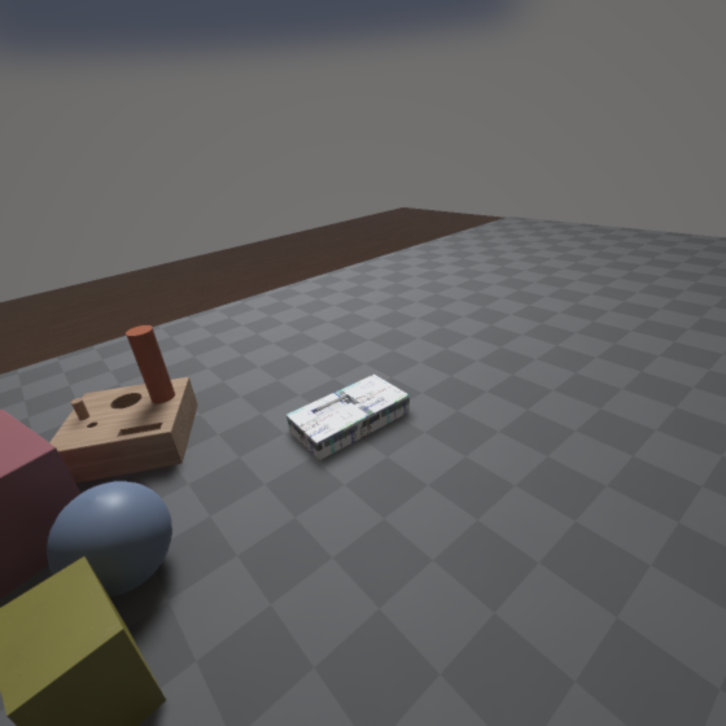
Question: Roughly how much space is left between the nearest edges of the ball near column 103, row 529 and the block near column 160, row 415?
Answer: 70 millimeters

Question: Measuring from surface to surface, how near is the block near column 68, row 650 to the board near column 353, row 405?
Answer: 167 millimeters

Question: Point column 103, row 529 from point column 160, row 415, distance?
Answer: 152 millimeters

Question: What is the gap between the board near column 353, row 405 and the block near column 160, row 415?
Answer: 94 millimeters

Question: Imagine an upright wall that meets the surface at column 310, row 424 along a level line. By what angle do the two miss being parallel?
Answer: 90°

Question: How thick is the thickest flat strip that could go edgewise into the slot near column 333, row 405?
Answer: 16 millimeters

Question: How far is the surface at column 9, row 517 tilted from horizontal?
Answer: 90°

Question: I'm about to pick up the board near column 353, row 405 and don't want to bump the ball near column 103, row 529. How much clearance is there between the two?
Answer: 118 millimeters

